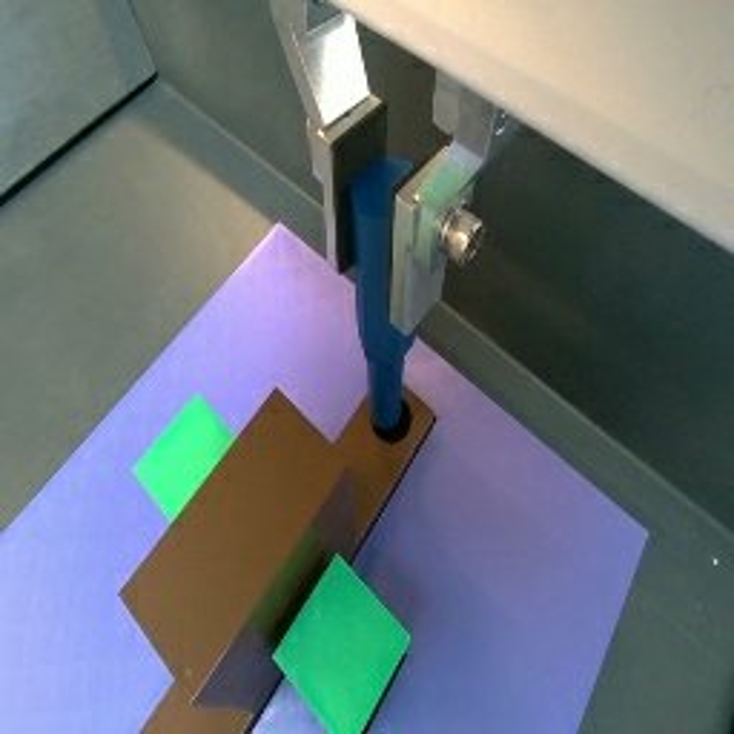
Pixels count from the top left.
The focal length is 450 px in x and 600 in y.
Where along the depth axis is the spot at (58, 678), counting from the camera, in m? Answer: Close to 0.180 m.
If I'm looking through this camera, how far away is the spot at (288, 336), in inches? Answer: Roughly 9.5 in.
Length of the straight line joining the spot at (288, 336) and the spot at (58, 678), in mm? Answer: They're about 149 mm apart.
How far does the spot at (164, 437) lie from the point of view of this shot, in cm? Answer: Looks like 16.1 cm.
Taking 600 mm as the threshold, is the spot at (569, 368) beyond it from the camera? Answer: no
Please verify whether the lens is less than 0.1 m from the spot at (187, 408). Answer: no
